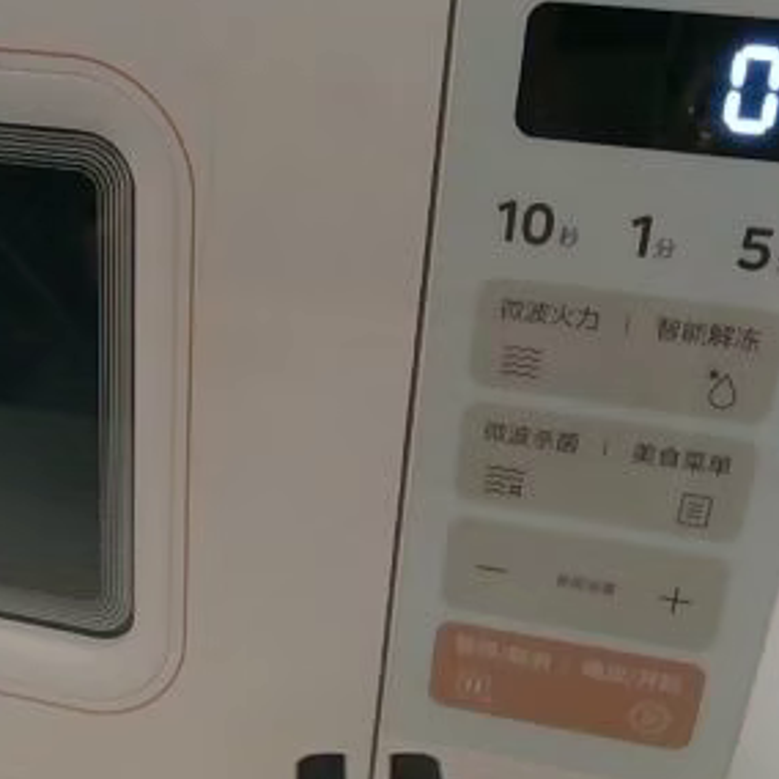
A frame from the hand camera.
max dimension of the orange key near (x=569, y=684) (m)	0.059
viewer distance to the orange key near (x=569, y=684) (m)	0.240
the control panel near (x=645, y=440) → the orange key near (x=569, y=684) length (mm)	61
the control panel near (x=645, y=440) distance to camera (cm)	21.5
